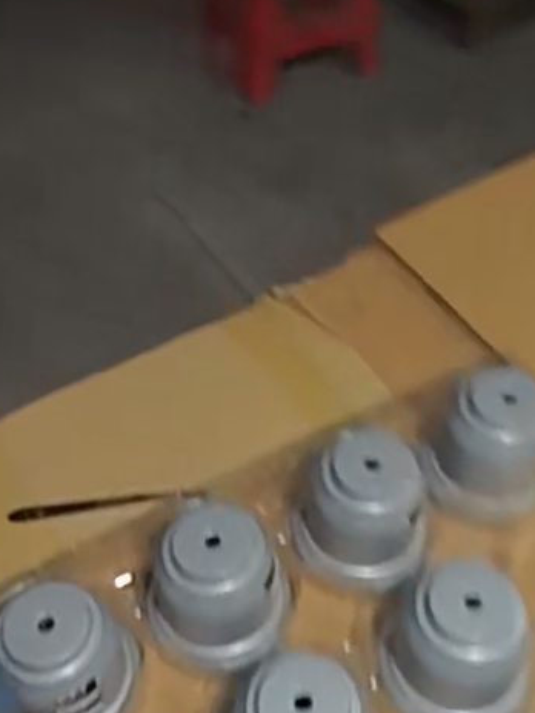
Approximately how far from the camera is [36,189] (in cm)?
244.0

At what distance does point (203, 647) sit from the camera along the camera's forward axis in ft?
1.910

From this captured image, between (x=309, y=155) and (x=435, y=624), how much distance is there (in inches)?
67.02

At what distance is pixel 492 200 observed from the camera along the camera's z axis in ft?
2.801

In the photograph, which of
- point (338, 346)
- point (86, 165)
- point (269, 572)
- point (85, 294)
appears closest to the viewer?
point (269, 572)

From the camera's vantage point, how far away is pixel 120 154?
220.9 cm

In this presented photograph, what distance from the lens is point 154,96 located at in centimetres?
219.6

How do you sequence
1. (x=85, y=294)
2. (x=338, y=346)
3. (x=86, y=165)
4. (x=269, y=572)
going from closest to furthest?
(x=269, y=572)
(x=338, y=346)
(x=85, y=294)
(x=86, y=165)

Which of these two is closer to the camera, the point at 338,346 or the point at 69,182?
the point at 338,346

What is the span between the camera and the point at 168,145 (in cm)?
216.5

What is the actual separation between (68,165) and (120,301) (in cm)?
51.2

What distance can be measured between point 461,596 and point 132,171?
1.791 meters

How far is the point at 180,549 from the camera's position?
1.785 feet

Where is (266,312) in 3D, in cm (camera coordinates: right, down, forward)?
(-0.1, -3.6, 78.1)

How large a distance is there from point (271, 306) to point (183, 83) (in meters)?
1.537

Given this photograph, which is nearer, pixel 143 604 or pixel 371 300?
pixel 143 604

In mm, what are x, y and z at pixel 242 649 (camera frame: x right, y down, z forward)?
(-16, 180, 583)

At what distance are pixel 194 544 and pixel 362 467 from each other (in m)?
0.113

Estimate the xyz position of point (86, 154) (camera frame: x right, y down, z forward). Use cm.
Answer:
(-43.8, -49.1, 228.1)

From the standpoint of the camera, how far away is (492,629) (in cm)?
52.0

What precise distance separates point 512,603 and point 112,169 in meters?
1.852

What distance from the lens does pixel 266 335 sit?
30.00 inches

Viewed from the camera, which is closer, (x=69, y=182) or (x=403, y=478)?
(x=403, y=478)
